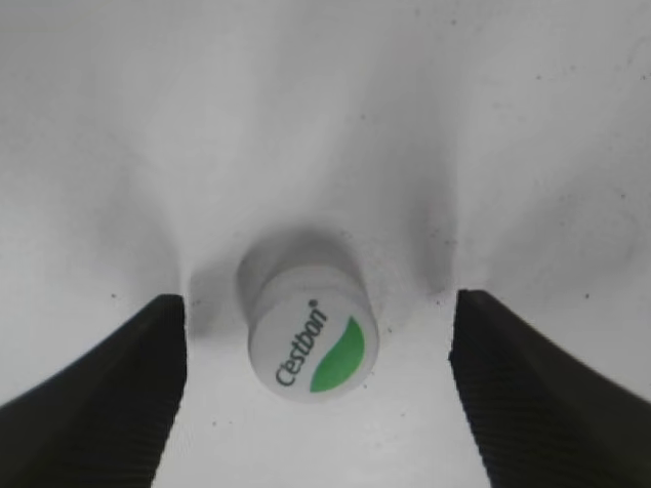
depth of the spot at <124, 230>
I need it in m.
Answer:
The depth of the spot at <124, 230> is 0.114 meters.
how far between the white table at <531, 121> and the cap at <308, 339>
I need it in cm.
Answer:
The white table at <531, 121> and the cap at <308, 339> are 6.9 centimeters apart.
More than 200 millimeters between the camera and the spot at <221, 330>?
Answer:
No
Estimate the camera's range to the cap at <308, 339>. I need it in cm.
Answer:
The cap at <308, 339> sits 11.4 centimeters from the camera.
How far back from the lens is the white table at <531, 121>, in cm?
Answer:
The estimated depth of the white table at <531, 121> from the camera is 10.9 centimeters.
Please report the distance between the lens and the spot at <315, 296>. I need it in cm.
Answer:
From where the picture was taken, the spot at <315, 296> is about 11.1 centimeters away.
